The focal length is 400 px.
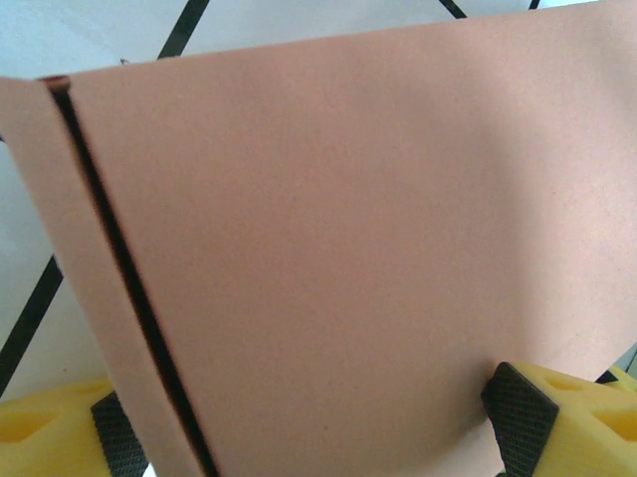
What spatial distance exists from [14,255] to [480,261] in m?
0.096

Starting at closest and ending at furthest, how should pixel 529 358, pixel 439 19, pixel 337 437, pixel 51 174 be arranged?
1. pixel 51 174
2. pixel 337 437
3. pixel 529 358
4. pixel 439 19

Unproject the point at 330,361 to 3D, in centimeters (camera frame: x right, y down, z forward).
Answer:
(0.3, 2.2, 7.1)

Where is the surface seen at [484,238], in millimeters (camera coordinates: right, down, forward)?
(36, 0, 85)

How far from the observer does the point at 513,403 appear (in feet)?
0.274

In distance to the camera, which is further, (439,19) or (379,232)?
(439,19)

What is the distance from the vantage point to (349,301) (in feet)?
0.236

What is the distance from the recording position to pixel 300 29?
4.06 inches

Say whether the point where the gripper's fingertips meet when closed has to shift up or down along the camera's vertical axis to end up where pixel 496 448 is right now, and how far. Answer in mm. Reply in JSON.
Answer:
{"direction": "down", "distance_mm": 17}

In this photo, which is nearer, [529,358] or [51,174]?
[51,174]

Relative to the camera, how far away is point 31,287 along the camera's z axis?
0.261ft

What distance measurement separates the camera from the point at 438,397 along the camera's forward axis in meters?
0.083

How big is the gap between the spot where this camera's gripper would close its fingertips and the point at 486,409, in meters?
0.041

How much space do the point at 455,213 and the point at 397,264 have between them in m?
0.017

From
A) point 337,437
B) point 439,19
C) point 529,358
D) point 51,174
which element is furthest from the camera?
point 439,19

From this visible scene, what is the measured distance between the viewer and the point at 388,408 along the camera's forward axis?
0.253 ft

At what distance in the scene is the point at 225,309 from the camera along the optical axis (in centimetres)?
6.2

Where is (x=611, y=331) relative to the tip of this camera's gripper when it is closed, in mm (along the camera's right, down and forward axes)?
(85, -8, 21)

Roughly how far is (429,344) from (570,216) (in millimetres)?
54

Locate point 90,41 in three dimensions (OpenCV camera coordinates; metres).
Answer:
(-0.047, -0.042, 0.081)

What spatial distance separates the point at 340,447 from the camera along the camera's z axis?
0.238ft

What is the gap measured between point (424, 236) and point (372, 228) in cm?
1.2

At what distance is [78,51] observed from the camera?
0.263 feet

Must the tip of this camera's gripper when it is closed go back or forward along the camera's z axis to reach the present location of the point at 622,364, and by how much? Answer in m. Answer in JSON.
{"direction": "forward", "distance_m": 0.105}

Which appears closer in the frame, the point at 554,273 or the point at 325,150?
the point at 325,150

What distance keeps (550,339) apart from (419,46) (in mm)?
79

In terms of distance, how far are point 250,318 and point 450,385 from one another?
4.8 cm
